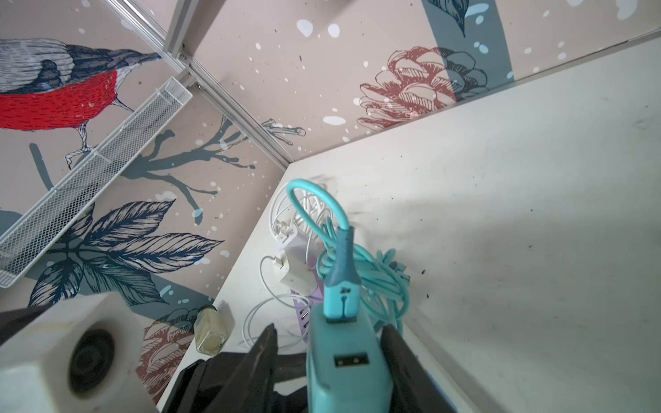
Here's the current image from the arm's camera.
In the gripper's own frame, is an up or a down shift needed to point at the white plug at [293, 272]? Down
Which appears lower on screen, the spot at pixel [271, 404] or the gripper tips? The spot at pixel [271, 404]
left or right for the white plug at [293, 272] Left
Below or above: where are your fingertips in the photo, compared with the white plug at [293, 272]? Below
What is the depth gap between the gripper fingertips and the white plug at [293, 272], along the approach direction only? 7 in
